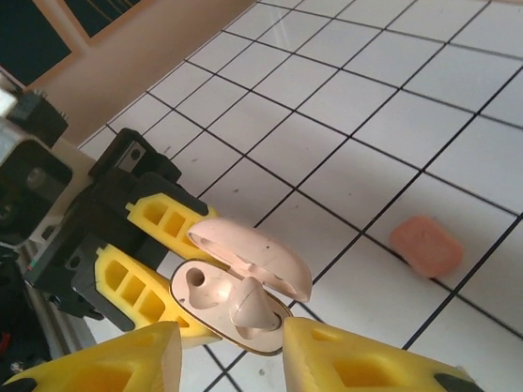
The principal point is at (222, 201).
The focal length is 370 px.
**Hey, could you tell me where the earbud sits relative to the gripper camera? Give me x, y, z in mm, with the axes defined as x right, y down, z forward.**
10, 39, 133

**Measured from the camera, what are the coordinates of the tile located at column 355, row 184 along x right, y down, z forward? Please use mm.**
154, -20, 429

